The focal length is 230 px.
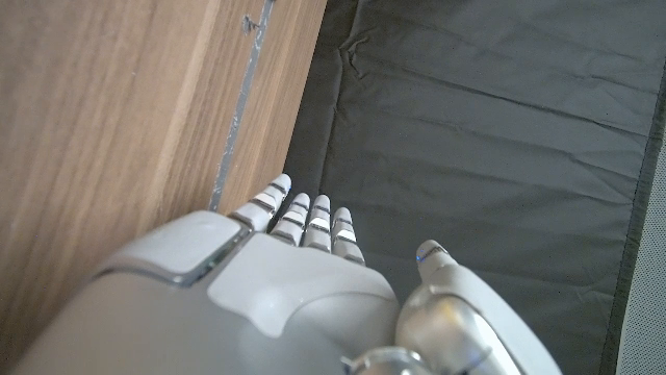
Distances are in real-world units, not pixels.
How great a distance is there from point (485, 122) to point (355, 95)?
304 millimetres

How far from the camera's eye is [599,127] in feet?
1.785

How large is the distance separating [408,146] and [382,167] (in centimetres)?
7.4

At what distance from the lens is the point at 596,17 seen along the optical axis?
0.550 metres

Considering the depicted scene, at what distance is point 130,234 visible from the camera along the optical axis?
0.136m

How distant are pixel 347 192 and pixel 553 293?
1.718ft

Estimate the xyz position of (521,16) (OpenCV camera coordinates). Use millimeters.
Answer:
(433, -388, 541)

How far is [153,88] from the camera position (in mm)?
127

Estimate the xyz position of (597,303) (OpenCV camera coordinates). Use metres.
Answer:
(0.607, 0.232, 0.539)

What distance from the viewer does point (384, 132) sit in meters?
0.519

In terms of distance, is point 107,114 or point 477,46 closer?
point 107,114

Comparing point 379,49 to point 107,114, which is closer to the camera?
point 107,114

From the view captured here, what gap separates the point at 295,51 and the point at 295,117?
137mm

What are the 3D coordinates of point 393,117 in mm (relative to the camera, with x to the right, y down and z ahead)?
(128, -163, 520)

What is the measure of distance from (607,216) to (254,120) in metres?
0.791

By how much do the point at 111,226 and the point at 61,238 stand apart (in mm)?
22

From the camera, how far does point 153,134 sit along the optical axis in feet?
0.442

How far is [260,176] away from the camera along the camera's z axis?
0.355 m

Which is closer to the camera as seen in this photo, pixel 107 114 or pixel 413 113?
pixel 107 114

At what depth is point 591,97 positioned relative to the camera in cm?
54.4

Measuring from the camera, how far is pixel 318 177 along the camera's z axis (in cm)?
50.9
